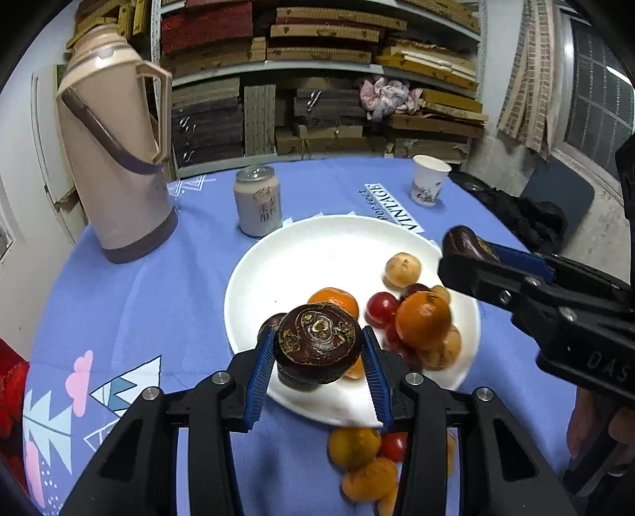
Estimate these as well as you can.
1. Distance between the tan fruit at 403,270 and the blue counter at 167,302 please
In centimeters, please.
27.6
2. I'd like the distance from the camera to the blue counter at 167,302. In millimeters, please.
252
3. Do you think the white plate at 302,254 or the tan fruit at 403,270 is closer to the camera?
tan fruit
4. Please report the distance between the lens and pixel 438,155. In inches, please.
49.3
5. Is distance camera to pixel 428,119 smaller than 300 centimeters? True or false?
true
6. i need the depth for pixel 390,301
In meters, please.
0.220
